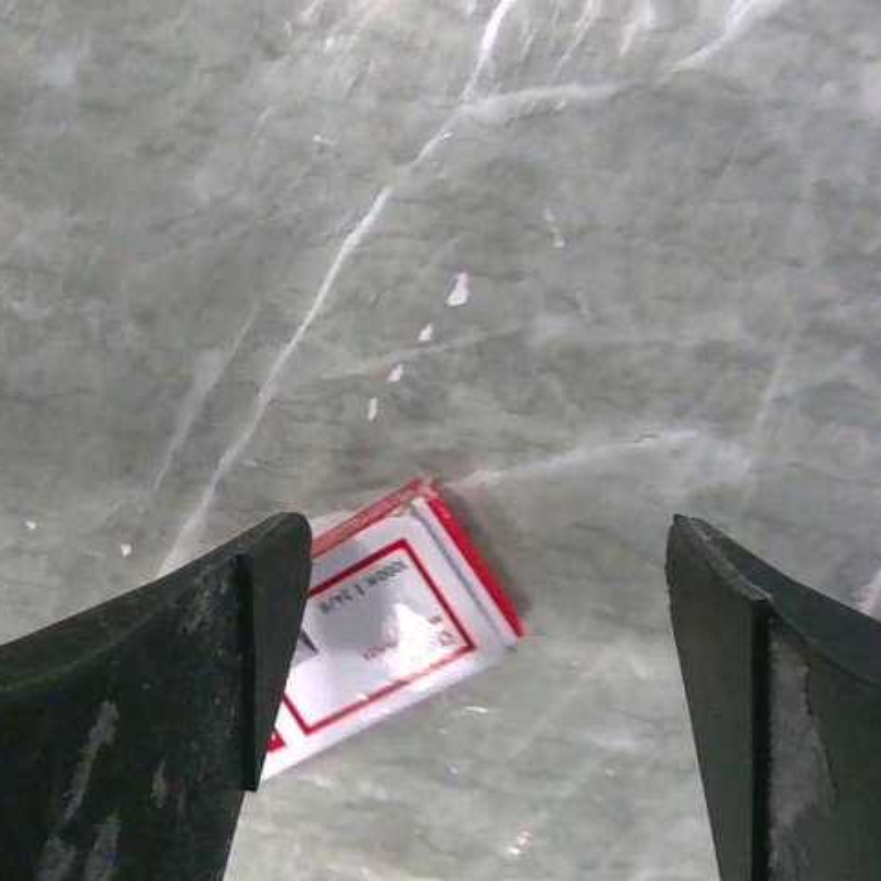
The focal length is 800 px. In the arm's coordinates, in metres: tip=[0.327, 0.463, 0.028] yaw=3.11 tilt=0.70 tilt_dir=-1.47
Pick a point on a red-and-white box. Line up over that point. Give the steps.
Red-and-white box: at (408, 615)
Spot straight below the gripper: (500, 509)
Gap right in the image ≈ -0.017 m
Gap up in the image ≈ -0.019 m
Image right, in the arm's axes = (cos(yaw), sin(yaw)) = (cos(3.11), sin(3.11)) = (-1.000, 0.032)
Image up, in the arm's axes = (-sin(yaw), cos(yaw)) = (-0.032, -1.000)
Move = gap right × image right + gap up × image up = -0.017 × (-1.000, 0.032) + (-0.019) × (-0.032, -1.000) = (0.018, 0.018) m
Goal = tip + move = (0.327, 0.463) + (0.018, 0.018) = (0.345, 0.481) m
Length of the move = √(0.018² + 0.018²) = 0.025 m
Lined up before the move (within 0.02 m)? 0.025 ≥ 0.02, so no
